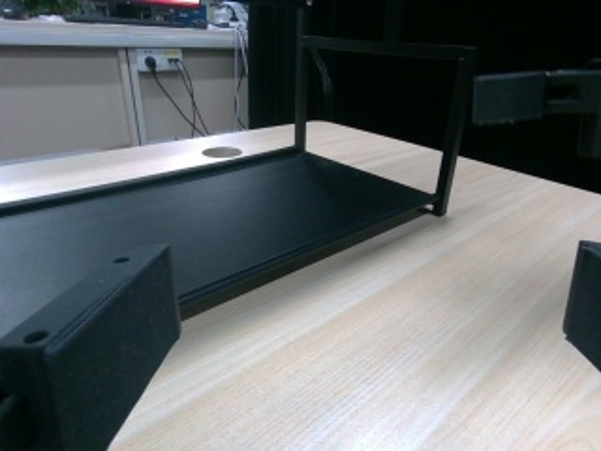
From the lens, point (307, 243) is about 27.1 cm away.
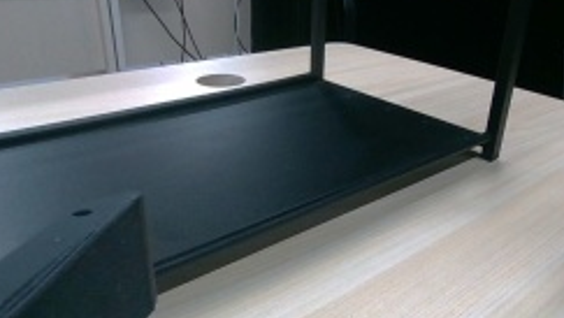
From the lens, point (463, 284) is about 22.0 cm away.
